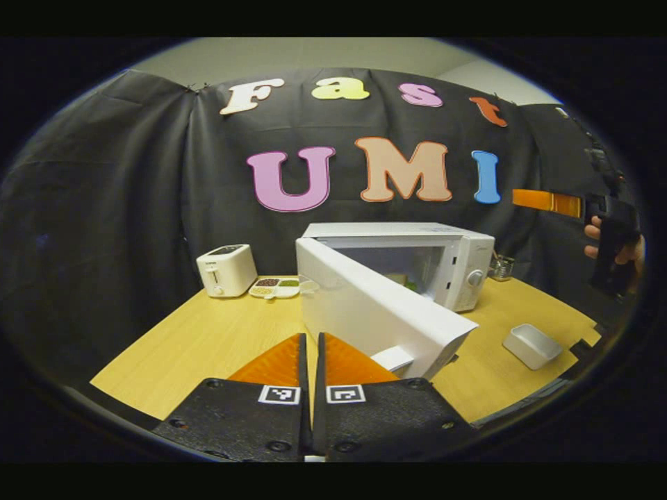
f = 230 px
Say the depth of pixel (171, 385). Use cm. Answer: Its depth is about 22.4 centimeters.
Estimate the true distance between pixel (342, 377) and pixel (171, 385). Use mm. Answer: It's about 353 millimeters.
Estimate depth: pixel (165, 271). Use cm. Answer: About 62.1 centimeters from the camera.
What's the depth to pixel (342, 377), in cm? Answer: Its depth is about 8.8 centimeters.
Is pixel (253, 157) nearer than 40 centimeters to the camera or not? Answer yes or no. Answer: no
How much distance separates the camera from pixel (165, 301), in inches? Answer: It's 24.0 inches away.
